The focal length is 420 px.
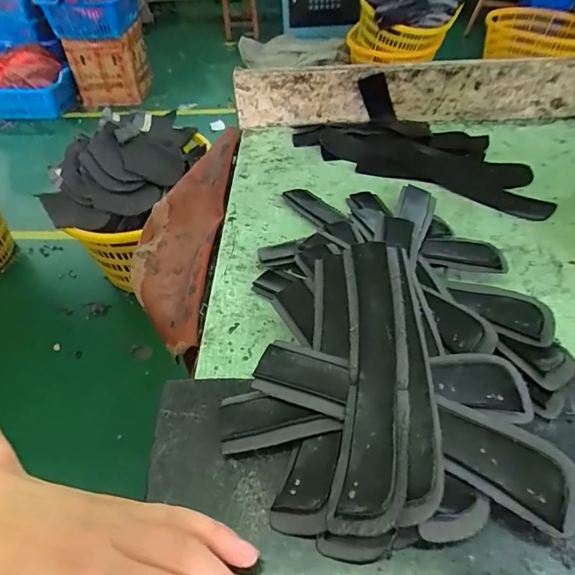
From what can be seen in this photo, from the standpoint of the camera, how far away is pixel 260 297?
0.358m

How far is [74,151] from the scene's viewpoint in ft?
3.901

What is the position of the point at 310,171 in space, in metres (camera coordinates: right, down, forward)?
(0.027, -0.135, 0.485)

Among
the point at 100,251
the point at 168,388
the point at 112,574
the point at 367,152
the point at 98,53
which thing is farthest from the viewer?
the point at 98,53

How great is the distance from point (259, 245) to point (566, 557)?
1.019ft

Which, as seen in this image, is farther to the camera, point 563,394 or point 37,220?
point 37,220

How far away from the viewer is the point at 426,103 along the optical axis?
52.8 centimetres

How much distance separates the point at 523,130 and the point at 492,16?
182.3 centimetres

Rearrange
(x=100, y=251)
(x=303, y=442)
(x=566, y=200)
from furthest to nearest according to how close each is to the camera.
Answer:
1. (x=100, y=251)
2. (x=566, y=200)
3. (x=303, y=442)

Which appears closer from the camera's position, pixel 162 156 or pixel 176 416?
pixel 176 416

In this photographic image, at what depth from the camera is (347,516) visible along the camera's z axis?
203 millimetres

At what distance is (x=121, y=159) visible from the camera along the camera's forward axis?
1189 millimetres

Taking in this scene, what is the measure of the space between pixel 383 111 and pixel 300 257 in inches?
12.39

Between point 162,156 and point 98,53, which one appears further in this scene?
point 98,53

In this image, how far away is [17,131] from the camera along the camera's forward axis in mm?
2191

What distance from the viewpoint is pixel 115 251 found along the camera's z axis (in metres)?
1.163

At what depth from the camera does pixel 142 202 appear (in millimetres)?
1157

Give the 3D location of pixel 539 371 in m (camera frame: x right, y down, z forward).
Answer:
(0.156, 0.052, 0.259)

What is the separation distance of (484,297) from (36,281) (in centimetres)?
148.0

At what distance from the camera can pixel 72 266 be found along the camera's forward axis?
1.444m

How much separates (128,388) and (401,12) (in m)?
1.730

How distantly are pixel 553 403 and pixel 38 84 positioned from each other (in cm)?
258.8

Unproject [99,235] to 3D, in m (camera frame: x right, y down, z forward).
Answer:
(-0.496, -0.136, 1.104)
